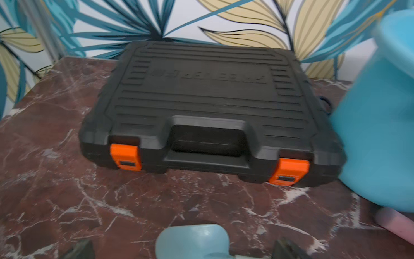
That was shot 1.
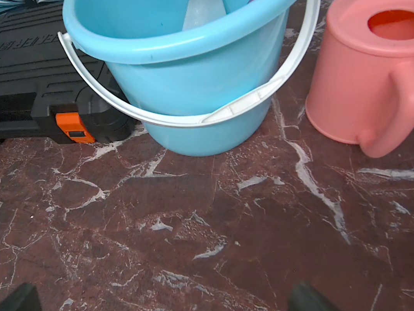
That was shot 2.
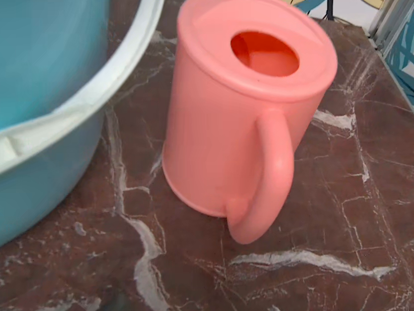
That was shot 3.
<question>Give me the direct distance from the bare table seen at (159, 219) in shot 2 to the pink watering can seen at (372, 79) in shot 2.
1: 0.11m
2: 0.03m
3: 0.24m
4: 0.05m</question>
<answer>3</answer>
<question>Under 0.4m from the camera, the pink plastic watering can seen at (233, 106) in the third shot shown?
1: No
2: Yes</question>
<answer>2</answer>
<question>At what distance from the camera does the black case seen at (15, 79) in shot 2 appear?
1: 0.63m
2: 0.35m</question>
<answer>2</answer>
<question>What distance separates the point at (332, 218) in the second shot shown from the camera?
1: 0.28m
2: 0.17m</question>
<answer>1</answer>
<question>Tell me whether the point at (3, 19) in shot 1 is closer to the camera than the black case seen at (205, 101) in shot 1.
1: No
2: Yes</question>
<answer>1</answer>
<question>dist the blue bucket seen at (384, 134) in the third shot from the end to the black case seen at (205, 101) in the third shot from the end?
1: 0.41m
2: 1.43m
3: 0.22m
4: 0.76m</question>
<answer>3</answer>
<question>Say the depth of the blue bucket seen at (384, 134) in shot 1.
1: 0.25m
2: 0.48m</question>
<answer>1</answer>
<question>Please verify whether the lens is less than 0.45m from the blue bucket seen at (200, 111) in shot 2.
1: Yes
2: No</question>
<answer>1</answer>
